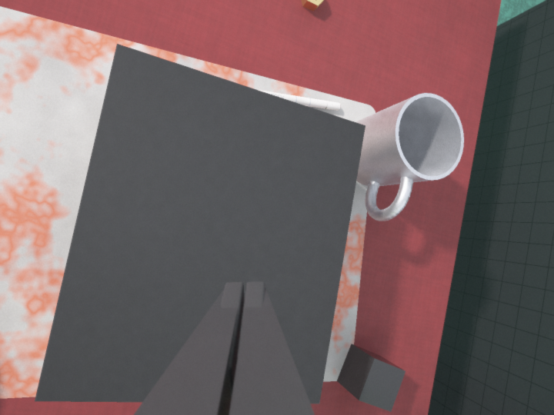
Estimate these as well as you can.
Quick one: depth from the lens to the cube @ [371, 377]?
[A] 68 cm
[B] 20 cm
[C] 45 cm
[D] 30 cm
[D]
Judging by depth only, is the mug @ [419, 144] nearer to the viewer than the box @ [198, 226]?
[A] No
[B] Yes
[A]
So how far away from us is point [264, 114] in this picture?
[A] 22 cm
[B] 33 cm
[A]
